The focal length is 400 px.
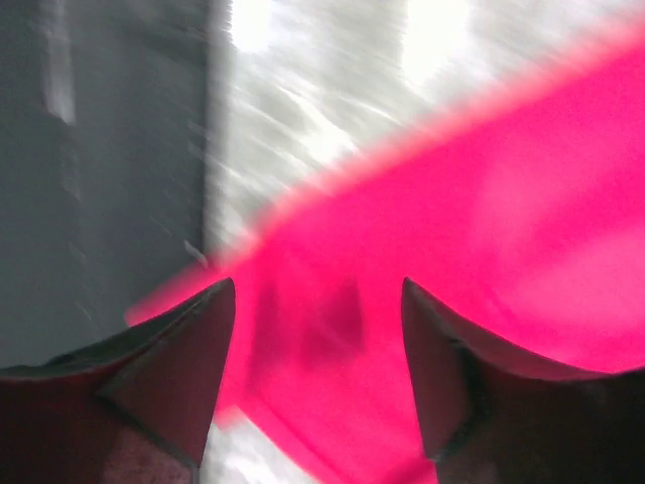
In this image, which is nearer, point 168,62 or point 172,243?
point 168,62

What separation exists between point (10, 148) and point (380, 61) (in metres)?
0.172

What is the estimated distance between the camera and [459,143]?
0.183 m

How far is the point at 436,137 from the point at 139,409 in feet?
0.523

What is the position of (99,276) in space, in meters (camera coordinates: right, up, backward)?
(-0.121, -0.019, -0.205)

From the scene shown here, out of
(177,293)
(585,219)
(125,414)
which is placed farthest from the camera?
(177,293)

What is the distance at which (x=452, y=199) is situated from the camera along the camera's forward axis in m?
0.189

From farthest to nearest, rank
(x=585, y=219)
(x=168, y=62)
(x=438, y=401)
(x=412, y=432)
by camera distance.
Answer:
1. (x=412, y=432)
2. (x=585, y=219)
3. (x=168, y=62)
4. (x=438, y=401)

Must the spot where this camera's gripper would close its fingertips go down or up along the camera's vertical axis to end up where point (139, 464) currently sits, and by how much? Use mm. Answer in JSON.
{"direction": "down", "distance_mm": 26}

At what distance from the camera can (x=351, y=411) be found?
0.798ft

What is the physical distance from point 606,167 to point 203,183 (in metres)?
0.187

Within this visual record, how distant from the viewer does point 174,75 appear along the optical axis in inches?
6.65

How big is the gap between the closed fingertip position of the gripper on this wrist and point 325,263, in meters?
0.056

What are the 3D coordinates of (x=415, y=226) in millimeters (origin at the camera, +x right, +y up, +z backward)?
(42, 7, -194)

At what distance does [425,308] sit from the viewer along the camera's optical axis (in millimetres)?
112

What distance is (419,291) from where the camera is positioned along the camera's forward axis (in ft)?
0.420

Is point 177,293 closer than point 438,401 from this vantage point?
No

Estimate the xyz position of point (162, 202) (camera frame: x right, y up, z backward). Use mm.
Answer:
(-81, 18, -190)

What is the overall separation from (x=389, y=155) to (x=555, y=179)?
78mm

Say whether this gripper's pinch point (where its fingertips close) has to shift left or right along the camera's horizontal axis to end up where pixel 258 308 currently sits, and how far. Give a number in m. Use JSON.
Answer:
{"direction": "left", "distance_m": 0.034}

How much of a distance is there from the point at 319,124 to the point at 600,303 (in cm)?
16.8

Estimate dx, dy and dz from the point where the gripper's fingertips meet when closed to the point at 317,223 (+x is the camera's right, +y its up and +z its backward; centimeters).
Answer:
(-0.1, 2.7, -4.9)

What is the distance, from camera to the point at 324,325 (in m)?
0.219

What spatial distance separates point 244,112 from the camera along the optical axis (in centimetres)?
17.8

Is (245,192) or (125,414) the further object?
(245,192)

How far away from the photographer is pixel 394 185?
0.623ft

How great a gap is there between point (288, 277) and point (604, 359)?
0.593 feet
